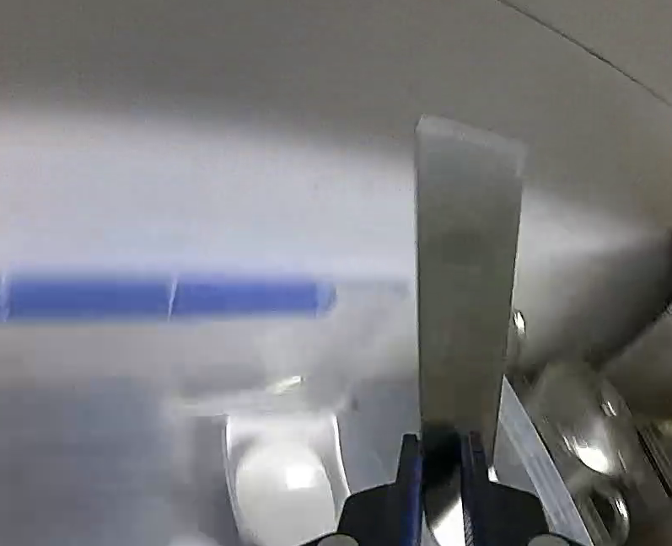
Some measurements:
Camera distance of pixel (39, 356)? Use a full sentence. Relative to the camera, pixel (39, 356) sits at a depth of 287 mm.
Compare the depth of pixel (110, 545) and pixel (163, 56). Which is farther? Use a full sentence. Of pixel (110, 545) and pixel (163, 56), the one sitting further away is pixel (110, 545).
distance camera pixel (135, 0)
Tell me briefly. The camera depth at pixel (135, 0) is 173 mm.
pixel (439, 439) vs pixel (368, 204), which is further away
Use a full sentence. Of pixel (439, 439) and pixel (368, 204), the one sitting further away is pixel (368, 204).
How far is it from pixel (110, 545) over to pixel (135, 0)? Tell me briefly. The straight-line distance between pixel (110, 545) and pixel (135, 0) is 310 mm.
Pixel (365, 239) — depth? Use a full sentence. From where the picture was taken, pixel (365, 239) is about 304 mm away.
